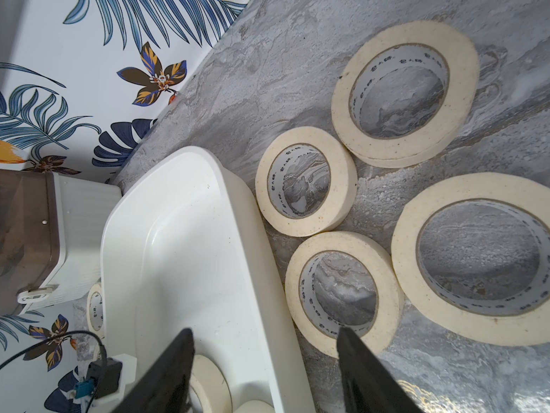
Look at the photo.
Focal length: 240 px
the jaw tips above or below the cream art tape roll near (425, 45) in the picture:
Below.
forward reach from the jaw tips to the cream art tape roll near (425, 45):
178 millimeters.
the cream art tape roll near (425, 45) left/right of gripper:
Right.
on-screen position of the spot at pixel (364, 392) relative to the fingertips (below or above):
Below.
